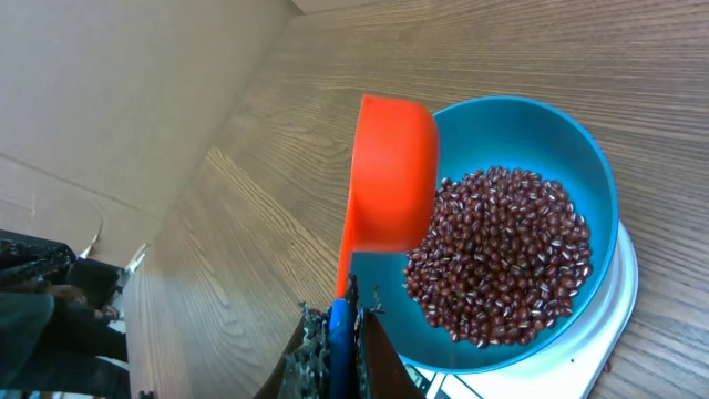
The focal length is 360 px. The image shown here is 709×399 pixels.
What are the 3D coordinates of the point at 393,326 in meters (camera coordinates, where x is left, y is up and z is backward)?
(-0.027, -0.083, -0.232)

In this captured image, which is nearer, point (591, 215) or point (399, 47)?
point (591, 215)

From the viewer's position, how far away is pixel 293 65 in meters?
0.754

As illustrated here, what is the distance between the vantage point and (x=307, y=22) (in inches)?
31.82

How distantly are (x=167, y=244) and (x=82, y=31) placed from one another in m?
0.455

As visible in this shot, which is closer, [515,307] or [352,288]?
[352,288]

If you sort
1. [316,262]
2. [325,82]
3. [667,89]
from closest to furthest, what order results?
[667,89]
[316,262]
[325,82]

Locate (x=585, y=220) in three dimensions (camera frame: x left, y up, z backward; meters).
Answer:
(-0.141, -0.013, -0.215)

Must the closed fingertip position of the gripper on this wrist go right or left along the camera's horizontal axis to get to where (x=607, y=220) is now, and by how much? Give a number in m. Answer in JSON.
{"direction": "right", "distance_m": 0.130}

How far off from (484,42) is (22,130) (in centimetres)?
85.4

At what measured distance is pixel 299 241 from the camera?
18.87 inches

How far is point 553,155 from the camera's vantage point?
8.98 inches

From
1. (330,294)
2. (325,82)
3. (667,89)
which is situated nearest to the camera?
(667,89)

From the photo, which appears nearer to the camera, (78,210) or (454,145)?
(454,145)

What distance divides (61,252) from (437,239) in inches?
9.60

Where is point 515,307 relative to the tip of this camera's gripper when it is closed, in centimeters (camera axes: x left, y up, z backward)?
(-9.9, -3.1, -12.0)

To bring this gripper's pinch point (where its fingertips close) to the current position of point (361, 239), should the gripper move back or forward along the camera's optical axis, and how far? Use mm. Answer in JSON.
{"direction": "forward", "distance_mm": 32}

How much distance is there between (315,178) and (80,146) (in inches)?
23.11

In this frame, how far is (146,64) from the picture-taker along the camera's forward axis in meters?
0.756

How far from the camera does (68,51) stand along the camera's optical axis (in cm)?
68.6

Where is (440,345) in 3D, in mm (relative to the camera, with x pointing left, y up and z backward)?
(-56, -94, -227)

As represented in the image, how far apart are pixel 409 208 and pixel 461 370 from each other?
0.098 metres

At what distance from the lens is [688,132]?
0.784 ft

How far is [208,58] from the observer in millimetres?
811

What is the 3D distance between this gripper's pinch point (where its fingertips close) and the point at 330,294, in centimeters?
31.3

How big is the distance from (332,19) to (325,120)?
28.0 cm

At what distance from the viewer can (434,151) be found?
0.416 feet
